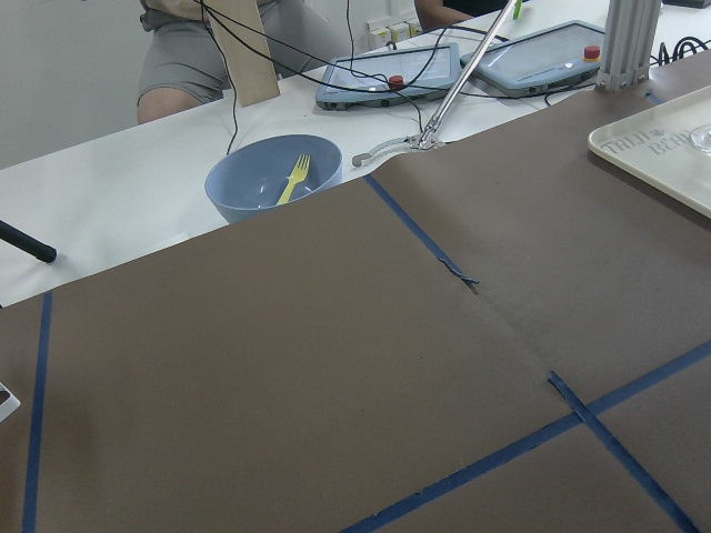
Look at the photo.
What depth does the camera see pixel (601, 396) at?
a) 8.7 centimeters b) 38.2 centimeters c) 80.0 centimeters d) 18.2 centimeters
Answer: b)
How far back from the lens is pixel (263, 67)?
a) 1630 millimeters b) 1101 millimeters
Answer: b)
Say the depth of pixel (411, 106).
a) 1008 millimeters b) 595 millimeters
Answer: a)
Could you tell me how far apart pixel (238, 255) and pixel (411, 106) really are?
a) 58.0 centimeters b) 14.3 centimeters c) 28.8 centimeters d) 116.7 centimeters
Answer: a)
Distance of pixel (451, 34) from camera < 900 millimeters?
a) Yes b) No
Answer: b)
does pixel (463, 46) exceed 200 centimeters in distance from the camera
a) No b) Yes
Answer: a)
